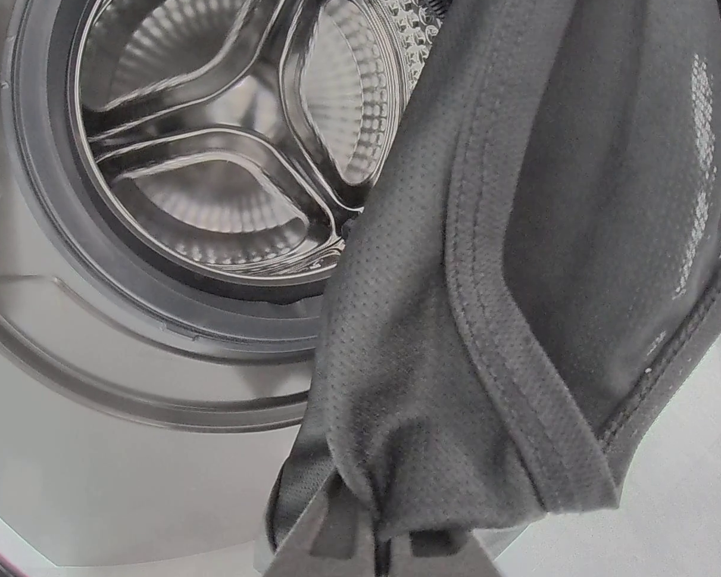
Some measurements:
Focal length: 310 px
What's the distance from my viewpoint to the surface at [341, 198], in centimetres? The surface at [341, 198] appears at a camera distance of 50.9 centimeters.
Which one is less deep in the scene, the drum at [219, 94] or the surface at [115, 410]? Of the drum at [219, 94] and the surface at [115, 410], the camera is closer to the surface at [115, 410].
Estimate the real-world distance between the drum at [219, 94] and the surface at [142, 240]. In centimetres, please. The direct distance between the drum at [219, 94] and the surface at [142, 240] works out to 26.1 centimeters.
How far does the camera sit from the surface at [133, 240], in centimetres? The distance between the lens and the surface at [133, 240] is 17.0 centimeters.
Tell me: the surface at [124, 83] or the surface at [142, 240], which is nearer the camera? In the comparison between the surface at [124, 83] and the surface at [142, 240], the closer to the camera is the surface at [142, 240].
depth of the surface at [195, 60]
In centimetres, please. Looking through the camera, the surface at [195, 60] is about 29.8 centimeters away.
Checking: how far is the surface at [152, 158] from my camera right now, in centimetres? From the lens, the surface at [152, 158] is about 33.6 centimeters away.
